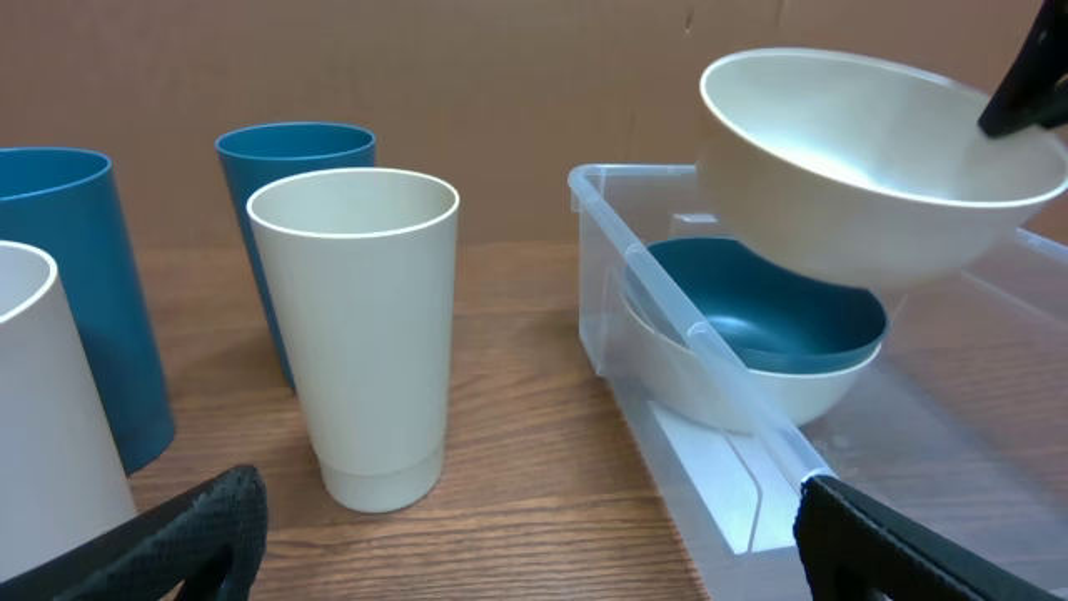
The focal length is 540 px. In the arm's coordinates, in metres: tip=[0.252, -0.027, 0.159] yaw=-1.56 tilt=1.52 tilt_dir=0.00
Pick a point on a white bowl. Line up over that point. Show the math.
White bowl: at (831, 117)
Going straight down, the gripper lands: below the image
Gap right in the image ≈ 0.183 m
Gap up in the image ≈ 0.280 m
Image right, in the arm's axes = (cos(yaw), sin(yaw)) = (cos(-1.56), sin(-1.56)) = (0.011, -1.000)
Image up, in the arm's axes = (-sin(yaw), cos(yaw)) = (1.000, 0.011)
Move = gap right × image right + gap up × image up = 0.183 × (0.011, -1.000) + 0.280 × (1.000, 0.011) = (0.282, -0.180) m
New position = tip + move = (0.252, -0.027) + (0.282, -0.180) = (0.534, -0.207) m
Length of the move = √(0.282² + (-0.180)²) = 0.335 m
Lined up already (within 0.02 m)? 0.335 ≥ 0.02, so no
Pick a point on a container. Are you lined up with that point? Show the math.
Container: at (940, 436)
Going straight down, the gripper lands: below the image
Gap right in the image ≈ 0.288 m
Gap up in the image ≈ 0.209 m
Image right, in the arm's axes = (cos(yaw), sin(yaw)) = (cos(-1.56), sin(-1.56)) = (0.011, -1.000)
Image up, in the arm's axes = (-sin(yaw), cos(yaw)) = (1.000, 0.011)
Move = gap right × image right + gap up × image up = 0.288 × (0.011, -1.000) + 0.209 × (1.000, 0.011) = (0.212, -0.286) m
New position = tip + move = (0.252, -0.027) + (0.212, -0.286) = (0.464, -0.313) m
Length of the move = √(0.212² + (-0.286)²) = 0.356 m
Lined up (within 0.02 m)? 0.356 ≥ 0.02, so no
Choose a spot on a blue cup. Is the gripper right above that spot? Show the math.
Blue cup: at (276, 144)
Going straight down, the gripper lands: below the image
Gap right in the image ≈ -0.162 m
Gap up in the image ≈ 0.278 m
Image right, in the arm's axes = (cos(yaw), sin(yaw)) = (cos(-1.56), sin(-1.56)) = (0.011, -1.000)
Image up, in the arm's axes = (-sin(yaw), cos(yaw)) = (1.000, 0.011)
Move = gap right × image right + gap up × image up = -0.162 × (0.011, -1.000) + 0.278 × (1.000, 0.011) = (0.276, 0.165) m
New position = tip + move = (0.252, -0.027) + (0.276, 0.165) = (0.528, 0.138) m
Length of the move = √(0.276² + 0.165²) = 0.322 m
Lined up (within 0.02 m)? 0.322 ≥ 0.02, so no
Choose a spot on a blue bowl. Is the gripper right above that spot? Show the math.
Blue bowl: at (798, 324)
Going straight down, the gripper lands: below the image
Gap right in the image ≈ 0.207 m
Gap up in the image ≈ 0.280 m
Image right, in the arm's axes = (cos(yaw), sin(yaw)) = (cos(-1.56), sin(-1.56)) = (0.011, -1.000)
Image up, in the arm's axes = (-sin(yaw), cos(yaw)) = (1.000, 0.011)
Move = gap right × image right + gap up × image up = 0.207 × (0.011, -1.000) + 0.280 × (1.000, 0.011) = (0.282, -0.204) m
New position = tip + move = (0.252, -0.027) + (0.282, -0.204) = (0.534, -0.231) m
Length of the move = √(0.282² + (-0.204)²) = 0.348 m
Lined up (within 0.02 m)? 0.348 ≥ 0.02, so no
